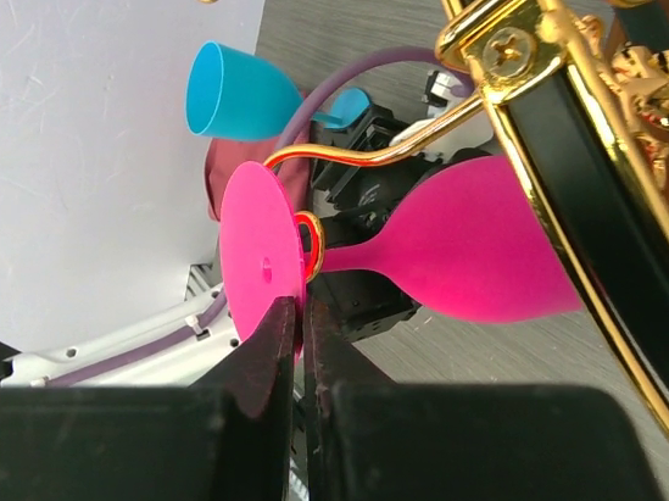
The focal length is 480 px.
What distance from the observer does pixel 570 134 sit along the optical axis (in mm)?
85

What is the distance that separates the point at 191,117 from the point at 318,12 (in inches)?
8.55

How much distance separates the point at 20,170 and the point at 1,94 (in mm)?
98

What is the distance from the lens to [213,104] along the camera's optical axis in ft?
1.468

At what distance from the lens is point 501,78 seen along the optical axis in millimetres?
88

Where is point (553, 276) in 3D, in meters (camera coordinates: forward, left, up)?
(0.178, -0.079, -0.009)

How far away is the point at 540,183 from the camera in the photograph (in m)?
0.091

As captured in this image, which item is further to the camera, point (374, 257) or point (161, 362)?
point (161, 362)

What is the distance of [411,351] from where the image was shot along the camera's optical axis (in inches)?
18.92

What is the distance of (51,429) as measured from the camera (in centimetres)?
3.2

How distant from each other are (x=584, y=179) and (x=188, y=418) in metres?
0.078

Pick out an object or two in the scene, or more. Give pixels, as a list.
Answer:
- gold wire [445, 126]

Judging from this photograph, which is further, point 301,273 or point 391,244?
point 391,244

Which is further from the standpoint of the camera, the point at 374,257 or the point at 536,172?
the point at 374,257

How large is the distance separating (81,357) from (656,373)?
0.286 m

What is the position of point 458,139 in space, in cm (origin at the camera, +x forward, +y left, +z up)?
(32.9, -8.4, 7.5)

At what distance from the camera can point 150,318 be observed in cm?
30.2

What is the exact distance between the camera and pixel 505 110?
0.298ft
